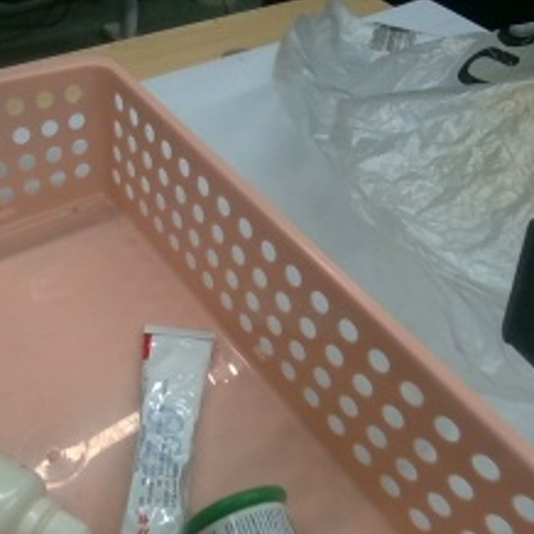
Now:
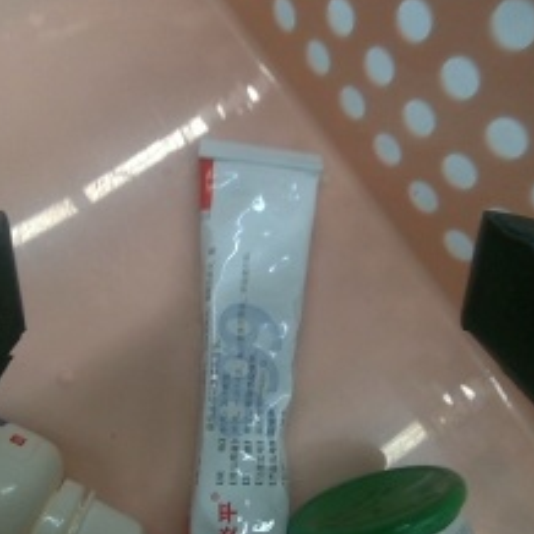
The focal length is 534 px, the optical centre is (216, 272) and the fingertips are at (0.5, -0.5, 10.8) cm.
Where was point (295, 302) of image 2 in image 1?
[195, 405]
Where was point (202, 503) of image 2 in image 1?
[129, 514]
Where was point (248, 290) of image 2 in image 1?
[166, 398]
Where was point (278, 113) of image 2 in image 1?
[193, 314]
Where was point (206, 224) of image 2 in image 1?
[145, 366]
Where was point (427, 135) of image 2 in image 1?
[258, 310]
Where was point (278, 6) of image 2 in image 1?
[187, 257]
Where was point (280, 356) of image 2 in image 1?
[183, 434]
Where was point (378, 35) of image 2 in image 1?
[227, 263]
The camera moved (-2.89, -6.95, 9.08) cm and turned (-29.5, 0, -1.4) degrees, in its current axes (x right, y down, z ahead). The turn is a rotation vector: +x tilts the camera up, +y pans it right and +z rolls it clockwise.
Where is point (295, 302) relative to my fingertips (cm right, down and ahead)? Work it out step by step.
Match in image 1: (195, 405)
Lens distortion: small
Corrected for the turn = (195, 405) rotated by (29.5, 0, 1.4) degrees = (195, 123)
Disparity in y = 123 - 302 = -179 px
Pixels from centre = 123 - 272 = -149 px
Depth = (focal length * move down - pixels from centre * move ahead) / disparity = (534 * (-6.95) - (-149) * 9.08) / (-179) = (-3711.3 - (-1352.92)) / (-179) = -2358.38 / (-179) = 13.2 cm
Right of the camera = (x - centre x) * depth / focal length = (295 - 216) * 13.2 / 534 = 2.0 cm
Down from the camera = (y - centre y) * depth / focal length = (302 - 272) * 13.2 / 534 = 0.7 cm
From the fingertips = (right, down, depth) - fingertips = (2.0, 0.7, 13.2) - (0.5, -0.5, 10.8) = (1.5, 1.2, 2.4) cm
Would the fingertips close on that exact spot? no
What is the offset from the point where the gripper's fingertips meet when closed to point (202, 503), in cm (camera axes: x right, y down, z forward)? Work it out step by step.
Match in image 1: (129, 514)
Lens distortion: small
Corrected for the turn = (129, 514) rotated by (29.5, 0, 1.4) degrees = (134, 222)
Disparity in y = 222 - 503 = -281 px
Pixels from centre = 222 - 272 = -50 px
Depth = (focal length * move down - pixels from centre * move ahead) / disparity = (534 * (-6.95) - (-50) * 9.08) / (-281) = (-3711.3 - (-454)) / (-281) = -3257.3 / (-281) = 11.6 cm
Right of the camera = (x - centre x) * depth / focal length = (202 - 216) * 11.6 / 534 = -0.3 cm
Down from the camera = (y - centre y) * depth / focal length = (503 - 272) * 11.6 / 534 = 5.0 cm
From the fingertips = (right, down, depth) - fingertips = (-0.3, 5.0, 11.6) - (0.5, -0.5, 10.8) = (-0.8, 5.5, 0.8) cm
Would the fingertips close on that exact spot? no
